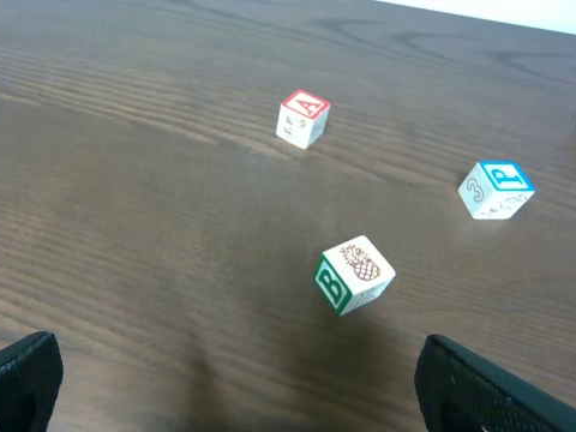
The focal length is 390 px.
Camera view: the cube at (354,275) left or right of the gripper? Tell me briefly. Right, I think.
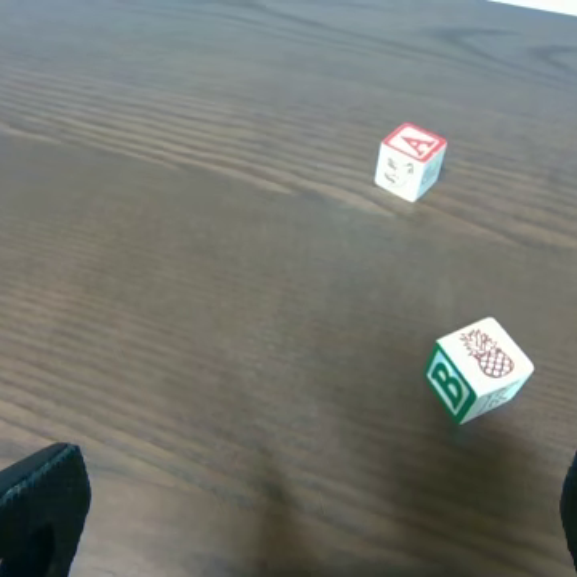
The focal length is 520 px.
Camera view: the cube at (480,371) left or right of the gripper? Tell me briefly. Right, I think.
